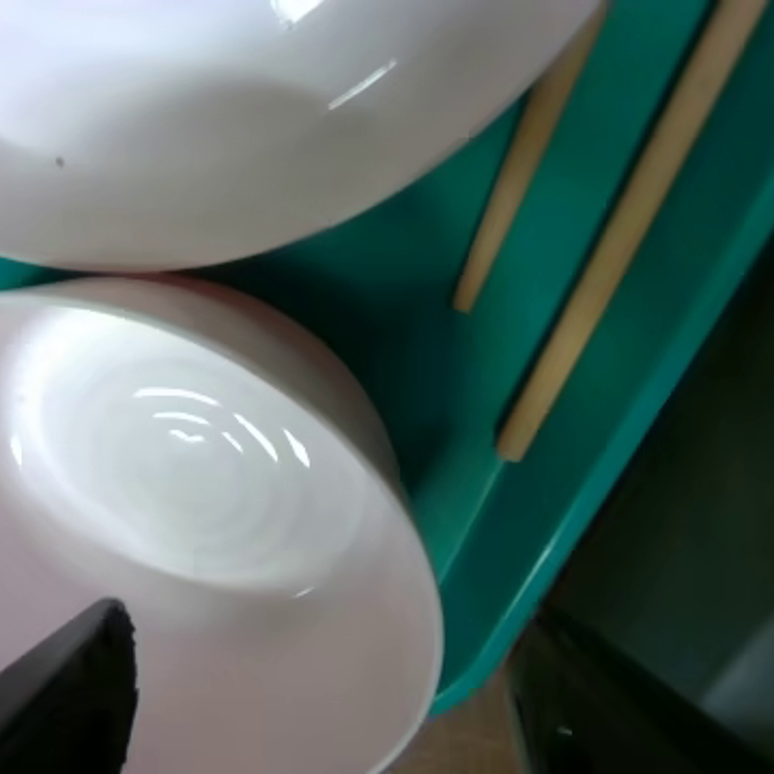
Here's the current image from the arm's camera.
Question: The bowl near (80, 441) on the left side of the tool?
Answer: yes

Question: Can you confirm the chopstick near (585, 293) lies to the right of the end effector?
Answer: yes

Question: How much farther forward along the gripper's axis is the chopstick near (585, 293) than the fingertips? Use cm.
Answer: Roughly 5.4 cm ahead of the tips.

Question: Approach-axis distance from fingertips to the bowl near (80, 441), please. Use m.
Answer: 0.071 m forward.

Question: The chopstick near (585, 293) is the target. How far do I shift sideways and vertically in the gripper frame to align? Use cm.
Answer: You'd move 4.8 cm right and 3.2 cm up.

